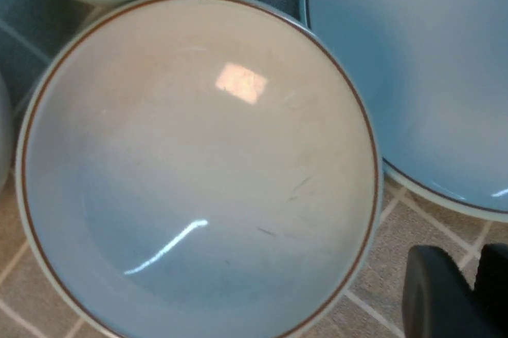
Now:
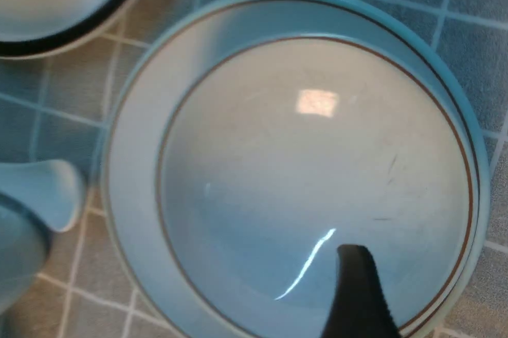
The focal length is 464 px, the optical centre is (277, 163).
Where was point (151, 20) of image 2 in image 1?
out of view
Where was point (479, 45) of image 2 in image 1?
out of view
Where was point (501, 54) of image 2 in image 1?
out of view
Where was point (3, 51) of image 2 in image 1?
out of view
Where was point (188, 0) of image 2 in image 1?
out of view
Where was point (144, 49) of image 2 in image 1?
out of view
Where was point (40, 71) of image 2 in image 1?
out of view
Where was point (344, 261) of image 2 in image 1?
on the gripper
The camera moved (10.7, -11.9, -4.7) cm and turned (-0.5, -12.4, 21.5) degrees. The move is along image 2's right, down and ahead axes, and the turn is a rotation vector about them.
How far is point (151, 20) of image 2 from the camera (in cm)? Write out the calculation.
Same point in image 1: out of view, so can't triangulate
Depth: about 24.1 cm
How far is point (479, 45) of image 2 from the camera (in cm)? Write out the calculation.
Same point in image 1: out of view, so can't triangulate
Depth: about 21.0 cm
